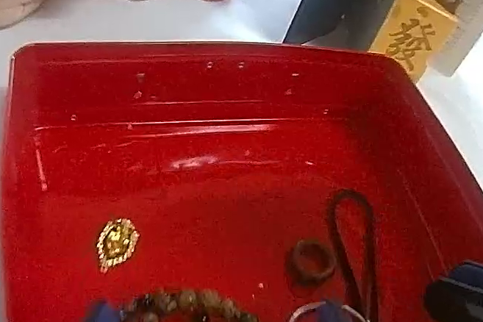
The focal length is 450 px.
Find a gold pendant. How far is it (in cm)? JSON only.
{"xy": [117, 239], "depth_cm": 23.9}
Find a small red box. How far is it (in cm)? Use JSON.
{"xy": [223, 150], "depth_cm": 29.4}
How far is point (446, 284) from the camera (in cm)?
16.4
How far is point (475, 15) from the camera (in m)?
0.374
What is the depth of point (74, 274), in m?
0.222
